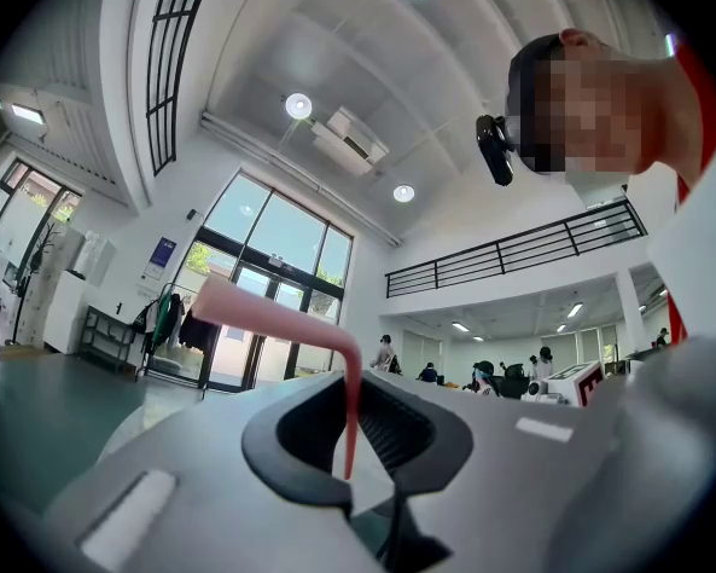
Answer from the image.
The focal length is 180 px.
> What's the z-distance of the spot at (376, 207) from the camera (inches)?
~221.1 inches
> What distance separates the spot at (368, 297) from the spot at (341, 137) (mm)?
~3883 millimeters
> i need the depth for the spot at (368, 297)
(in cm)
~485.0 centimeters
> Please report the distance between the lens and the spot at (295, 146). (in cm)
~386.6 centimeters
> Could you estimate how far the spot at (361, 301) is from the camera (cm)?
~465.9 centimeters
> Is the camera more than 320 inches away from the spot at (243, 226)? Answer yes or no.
no
